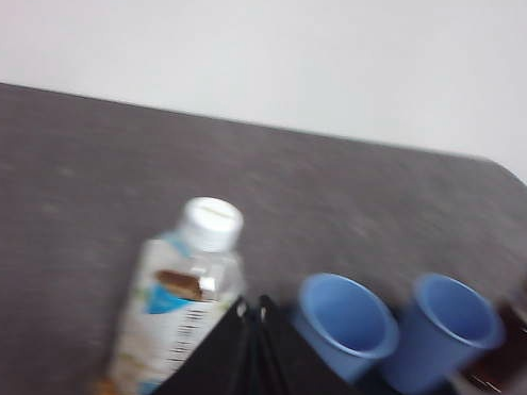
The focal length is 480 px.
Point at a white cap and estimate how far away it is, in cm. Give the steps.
Pixel: (211, 221)
Edges: (182, 215), (239, 235)
Size in the image = sqrt((239 - 182)^2 + (235 - 215)^2) = 60 px
True size: about 3.5 cm
Depth = focal length * true size / size in the image = 480 * 3.5 / 60 = 28.0 cm
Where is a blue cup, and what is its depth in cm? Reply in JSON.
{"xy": [433, 330], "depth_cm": 43.9}
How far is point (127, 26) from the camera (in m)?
0.691
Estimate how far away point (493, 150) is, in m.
1.115
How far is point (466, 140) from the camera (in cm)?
106.9
